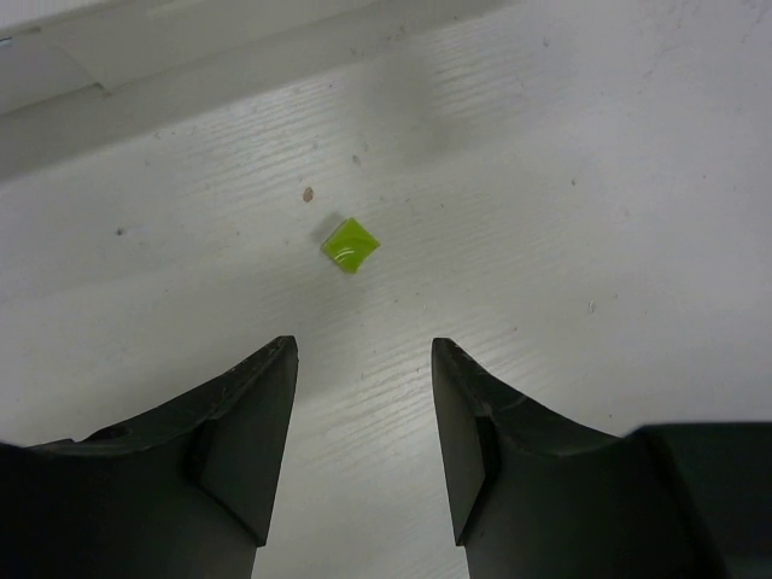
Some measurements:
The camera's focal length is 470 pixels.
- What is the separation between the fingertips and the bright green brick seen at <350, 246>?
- ~4.9cm
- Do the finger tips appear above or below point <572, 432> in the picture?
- above
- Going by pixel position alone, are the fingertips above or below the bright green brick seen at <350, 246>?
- below
